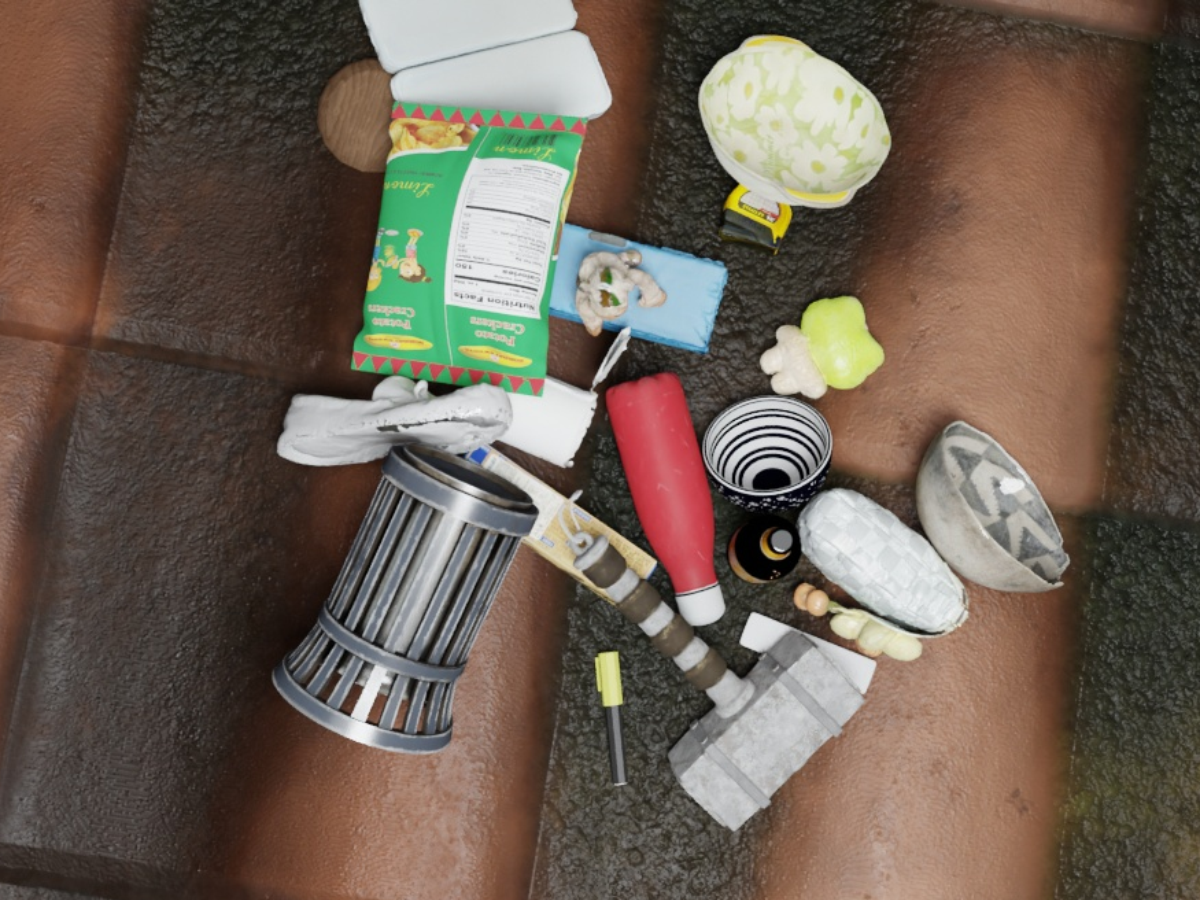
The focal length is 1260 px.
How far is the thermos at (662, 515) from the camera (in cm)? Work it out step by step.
Opposite edges: (639, 379), (708, 625)
Real size across the line of sight ≈ 24.1 cm
Apparent size = √((708 − 639)² + (625 − 379)²) = 255 px
Distance = focal length × real size ÷ apparent size = 1260 × 24.1 ÷ 255 = 119.1 cm
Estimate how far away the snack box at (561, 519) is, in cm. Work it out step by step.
Opposite edges: (468, 454), (644, 578)
Real size across the line of sight ≈ 20.3 cm
Apparent size = √((644 − 468)² + (578 − 454)²) = 215 px
Distance = focal length × real size ÷ apparent size = 1260 × 20.3 ÷ 215 = 119.0 cm
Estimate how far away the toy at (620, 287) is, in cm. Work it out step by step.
Opposite edges: (582, 323), (660, 287)
Real size across the line of sight ≈ 7.9 cm
Apparent size = √((660 − 582)² + (323 − 287)²) = 86 px
Distance = focal length × real size ÷ apparent size = 1260 × 7.9 ÷ 86 = 115.7 cm
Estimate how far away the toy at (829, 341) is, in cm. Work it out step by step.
Opposite edges: (761, 370), (866, 320)
Real size across the line of sight ≈ 11.3 cm
Apparent size = √((866 − 761)² + (370 − 320)²) = 116 px
Distance = focal length × real size ÷ apparent size = 1260 × 11.3 ÷ 116 = 122.7 cm
